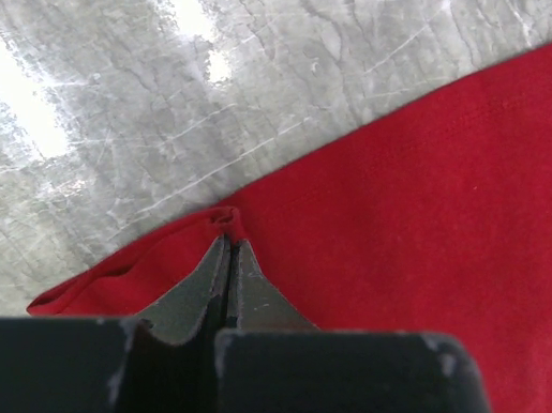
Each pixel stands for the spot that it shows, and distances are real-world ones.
> How far would I have to move to get from point (24, 174) to point (102, 186) in a straight line?
1.3 inches
> How far would I have to move to get from point (360, 265) to point (187, 270) in a straight line?
3.5 inches
> How far would I have to move to get from point (439, 299) to point (424, 318) in a straight line?
0.5 inches
> I need to know which of point (219, 271) and point (102, 186) is farther from the camera.
Point (102, 186)
